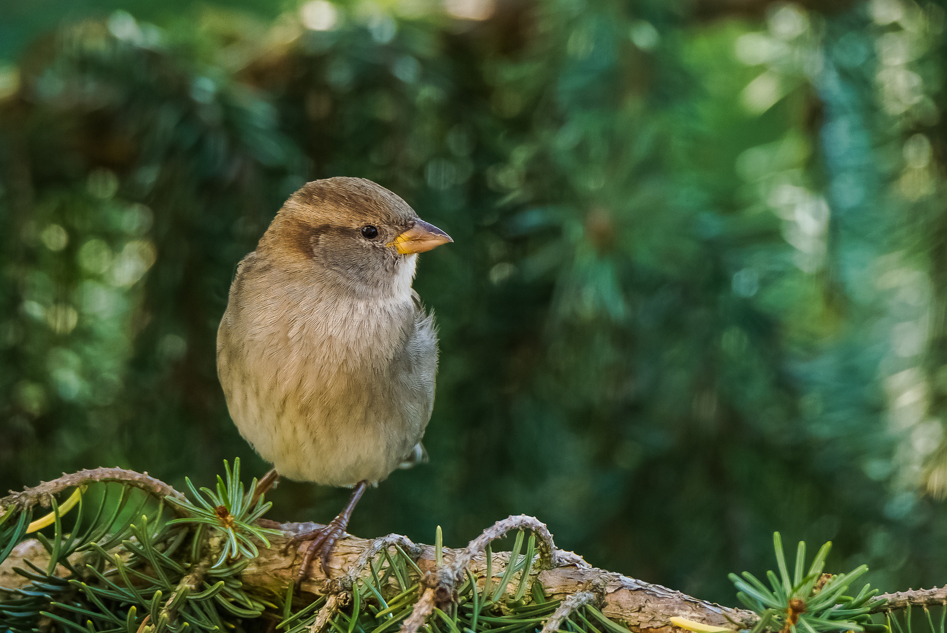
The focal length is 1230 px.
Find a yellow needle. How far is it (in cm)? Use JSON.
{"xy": [53, 514], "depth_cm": 19.5}
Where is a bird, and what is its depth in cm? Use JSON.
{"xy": [333, 344], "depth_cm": 24.6}
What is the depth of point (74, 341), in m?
0.283
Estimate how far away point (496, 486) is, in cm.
28.7
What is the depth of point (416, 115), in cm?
27.3
